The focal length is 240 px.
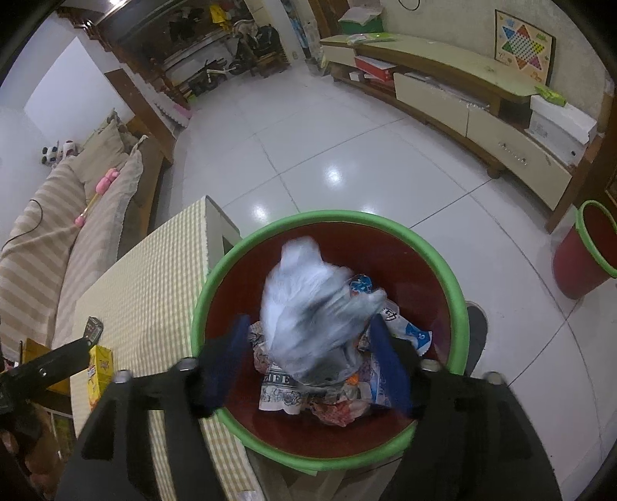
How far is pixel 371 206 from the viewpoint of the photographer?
82.7 centimetres

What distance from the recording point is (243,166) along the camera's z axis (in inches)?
48.34

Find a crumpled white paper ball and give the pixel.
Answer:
(305,305)

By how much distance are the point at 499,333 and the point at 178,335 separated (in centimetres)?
75.2

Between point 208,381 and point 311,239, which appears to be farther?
point 311,239

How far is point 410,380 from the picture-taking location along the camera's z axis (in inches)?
2.64

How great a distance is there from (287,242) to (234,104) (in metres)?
2.47

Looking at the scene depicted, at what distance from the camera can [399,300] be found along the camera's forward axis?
0.913ft

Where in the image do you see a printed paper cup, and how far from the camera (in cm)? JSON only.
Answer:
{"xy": [278, 385], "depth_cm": 21.2}

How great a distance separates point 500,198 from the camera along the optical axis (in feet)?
2.18

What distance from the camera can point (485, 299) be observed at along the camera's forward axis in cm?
54.7

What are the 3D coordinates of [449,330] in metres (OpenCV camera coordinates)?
(0.110, 0.056, 0.157)

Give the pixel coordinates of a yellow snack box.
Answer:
[98, 370]

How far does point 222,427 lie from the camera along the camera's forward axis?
7.33 inches

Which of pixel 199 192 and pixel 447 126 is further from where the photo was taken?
pixel 199 192

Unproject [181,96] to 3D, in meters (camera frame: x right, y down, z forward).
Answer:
(-2.019, -2.589, 2.684)

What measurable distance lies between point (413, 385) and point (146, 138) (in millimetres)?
1990

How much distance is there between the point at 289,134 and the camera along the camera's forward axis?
125.3cm

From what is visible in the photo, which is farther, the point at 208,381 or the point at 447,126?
the point at 447,126

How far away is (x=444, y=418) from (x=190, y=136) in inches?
102.04
